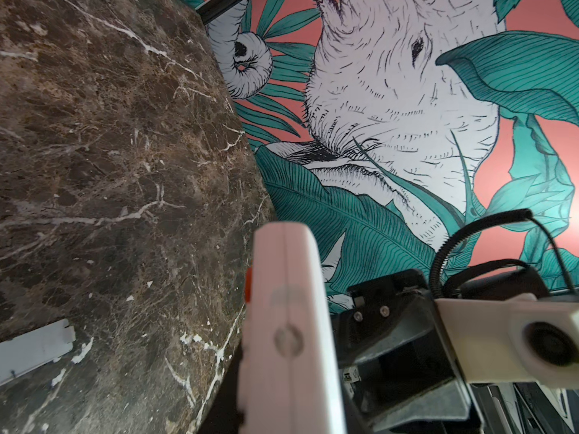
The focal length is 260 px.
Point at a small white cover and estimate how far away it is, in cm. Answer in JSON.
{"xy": [15, 359], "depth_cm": 18.2}
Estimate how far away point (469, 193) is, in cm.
67.5
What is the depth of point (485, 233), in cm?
69.2
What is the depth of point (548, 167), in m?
0.616
